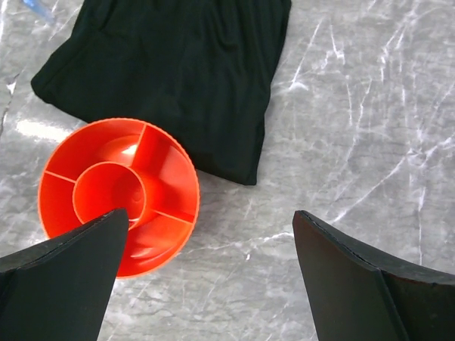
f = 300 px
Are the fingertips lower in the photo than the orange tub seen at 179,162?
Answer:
yes
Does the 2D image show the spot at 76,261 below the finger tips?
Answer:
yes
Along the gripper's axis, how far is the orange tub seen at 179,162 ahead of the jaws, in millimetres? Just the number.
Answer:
150
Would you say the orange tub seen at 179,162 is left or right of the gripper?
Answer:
left
